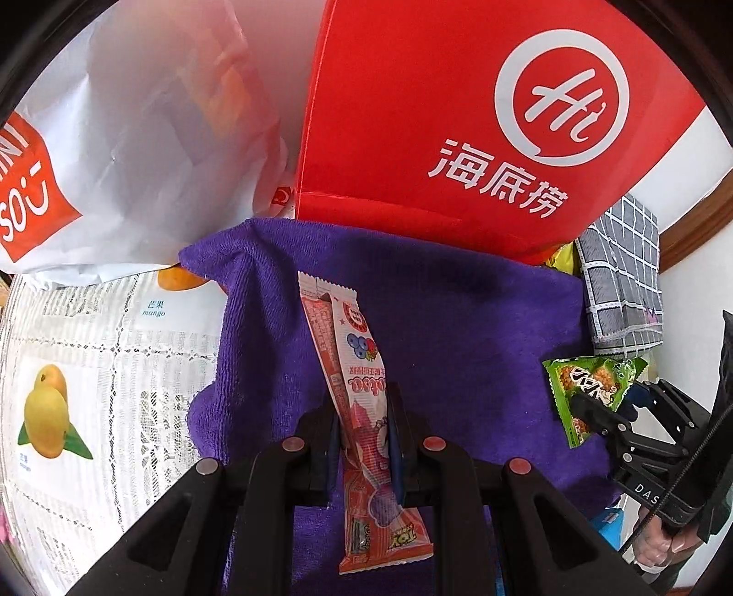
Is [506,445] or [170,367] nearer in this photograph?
[170,367]

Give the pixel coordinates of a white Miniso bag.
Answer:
[114, 137]

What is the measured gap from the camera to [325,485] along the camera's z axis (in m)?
0.064

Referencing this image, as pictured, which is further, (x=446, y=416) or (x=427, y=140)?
(x=446, y=416)

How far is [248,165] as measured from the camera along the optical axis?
0.132 metres

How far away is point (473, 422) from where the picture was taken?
163mm

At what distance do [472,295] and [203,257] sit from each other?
0.175 meters

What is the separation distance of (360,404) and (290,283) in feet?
0.274

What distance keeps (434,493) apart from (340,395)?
45 mm

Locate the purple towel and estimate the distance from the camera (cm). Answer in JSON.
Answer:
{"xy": [458, 330], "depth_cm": 18.4}

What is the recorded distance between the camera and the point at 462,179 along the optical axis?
13.3cm

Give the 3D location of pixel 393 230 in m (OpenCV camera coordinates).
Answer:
(0.020, -0.055, 0.168)

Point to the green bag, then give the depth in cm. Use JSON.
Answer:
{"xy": [591, 389], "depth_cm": 15.5}

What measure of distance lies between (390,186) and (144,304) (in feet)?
0.538

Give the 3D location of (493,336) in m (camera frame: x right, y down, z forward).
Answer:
(0.097, 0.013, 0.191)

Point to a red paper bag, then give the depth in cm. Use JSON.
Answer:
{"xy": [481, 114], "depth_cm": 9.3}

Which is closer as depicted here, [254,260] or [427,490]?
[427,490]

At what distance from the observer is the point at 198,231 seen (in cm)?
13.0

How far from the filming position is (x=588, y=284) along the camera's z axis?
0.642 feet

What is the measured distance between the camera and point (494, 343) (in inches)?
7.45

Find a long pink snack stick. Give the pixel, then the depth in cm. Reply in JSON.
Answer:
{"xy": [355, 366], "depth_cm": 10.0}

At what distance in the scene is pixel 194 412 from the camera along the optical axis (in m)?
0.107
